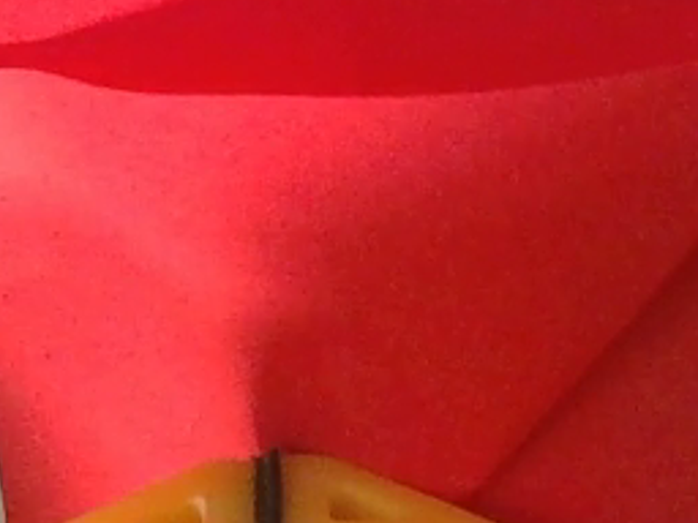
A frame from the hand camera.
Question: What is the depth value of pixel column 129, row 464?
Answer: Estimated at 11.0 cm.

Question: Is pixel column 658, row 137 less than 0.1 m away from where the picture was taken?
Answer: yep

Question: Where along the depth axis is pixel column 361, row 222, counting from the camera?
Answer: Around 8.3 cm.

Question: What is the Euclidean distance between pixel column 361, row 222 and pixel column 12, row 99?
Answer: Close to 4.1 cm.

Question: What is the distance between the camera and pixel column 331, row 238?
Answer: Around 8.5 cm.

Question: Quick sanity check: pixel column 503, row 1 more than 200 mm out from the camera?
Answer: nope

